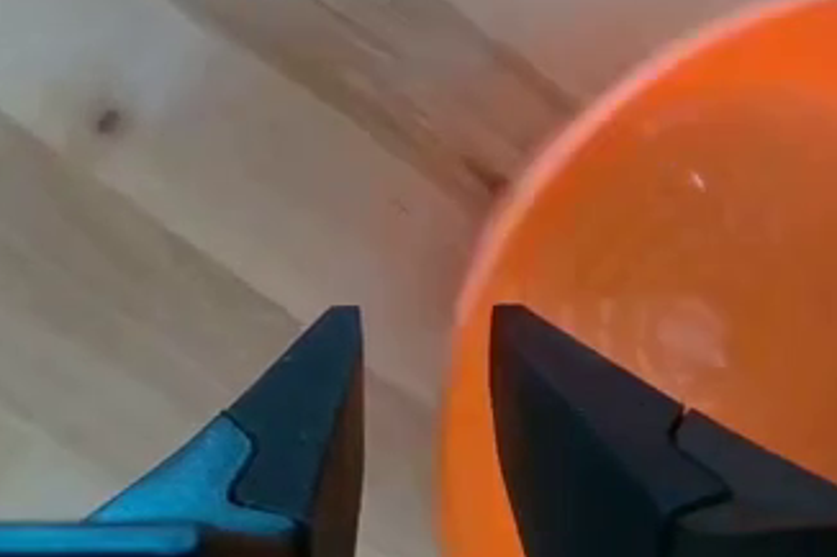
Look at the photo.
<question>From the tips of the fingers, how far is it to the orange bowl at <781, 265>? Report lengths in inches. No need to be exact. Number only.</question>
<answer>3</answer>
